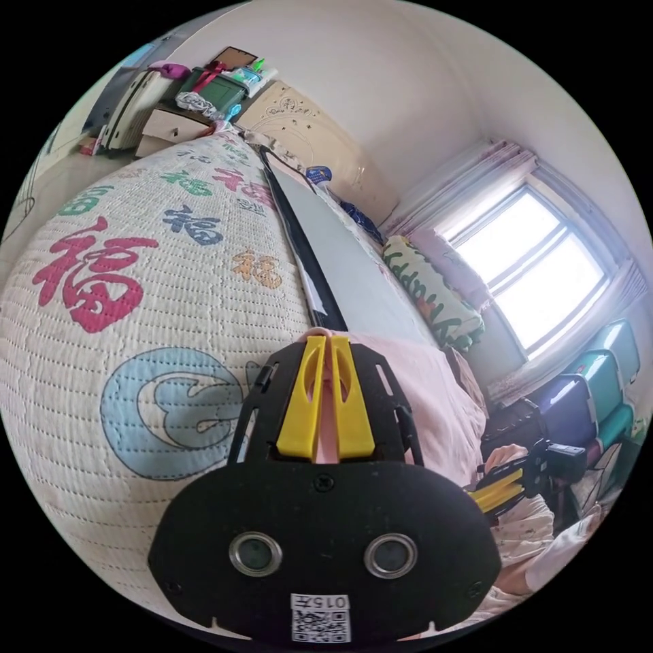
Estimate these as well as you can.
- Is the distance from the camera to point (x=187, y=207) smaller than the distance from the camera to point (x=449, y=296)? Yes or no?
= Yes
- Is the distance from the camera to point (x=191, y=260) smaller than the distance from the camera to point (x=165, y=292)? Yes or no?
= No
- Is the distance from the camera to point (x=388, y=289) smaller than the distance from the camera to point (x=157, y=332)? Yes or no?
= No
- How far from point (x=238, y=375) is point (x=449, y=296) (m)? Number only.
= 1.388
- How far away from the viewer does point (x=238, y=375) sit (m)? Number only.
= 0.146
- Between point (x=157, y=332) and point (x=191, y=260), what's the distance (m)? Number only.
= 0.098
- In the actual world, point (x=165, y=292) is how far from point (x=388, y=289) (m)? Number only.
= 0.701
